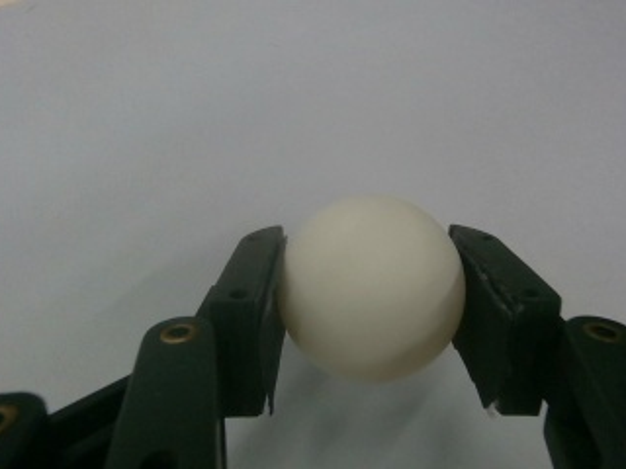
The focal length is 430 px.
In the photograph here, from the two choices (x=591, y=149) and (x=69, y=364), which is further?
(x=591, y=149)

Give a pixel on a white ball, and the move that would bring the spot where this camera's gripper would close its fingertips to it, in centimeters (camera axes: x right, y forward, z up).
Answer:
(370, 286), offset (-0.4, -4.7, -0.1)

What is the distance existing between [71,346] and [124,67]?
11.9 cm

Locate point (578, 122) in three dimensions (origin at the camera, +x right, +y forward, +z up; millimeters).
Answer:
(124, 193, 52)

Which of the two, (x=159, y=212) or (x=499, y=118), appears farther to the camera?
(x=499, y=118)

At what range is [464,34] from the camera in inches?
8.69

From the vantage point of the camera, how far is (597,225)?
161 mm

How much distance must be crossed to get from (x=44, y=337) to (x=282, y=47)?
153mm

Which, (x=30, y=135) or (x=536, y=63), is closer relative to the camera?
(x=30, y=135)

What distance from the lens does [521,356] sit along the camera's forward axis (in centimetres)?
6.5

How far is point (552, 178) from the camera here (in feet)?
0.563

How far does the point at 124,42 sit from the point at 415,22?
14.4cm

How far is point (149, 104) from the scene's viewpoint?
0.559ft

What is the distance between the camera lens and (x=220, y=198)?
15.0cm

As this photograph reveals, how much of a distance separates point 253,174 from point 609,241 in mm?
137

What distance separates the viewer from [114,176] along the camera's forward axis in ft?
0.494

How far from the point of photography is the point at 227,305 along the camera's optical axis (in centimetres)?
7.2

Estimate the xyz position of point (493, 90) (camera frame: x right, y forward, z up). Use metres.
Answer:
(0.086, 0.198, 0.068)
